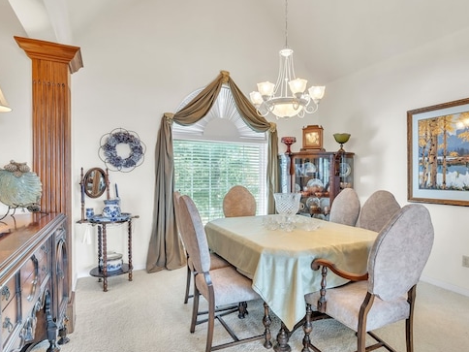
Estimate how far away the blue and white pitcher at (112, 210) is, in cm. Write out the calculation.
Opposite edges: (111, 198), (111, 219)
True size ≈ 23.7 cm
Apparent size = 219 - 198 = 21 px
Focal length ≈ 310 px
Distance = focal length × true size / apparent size = 310 × 23.7 / 21 = 349.9 cm
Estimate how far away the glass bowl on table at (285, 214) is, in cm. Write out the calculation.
Opposite edges: (287, 192), (287, 230)
True size ≈ 35.4 cm
Apparent size = 230 - 192 = 38 px
Distance = focal length × true size / apparent size = 310 × 35.4 / 38 = 288.8 cm
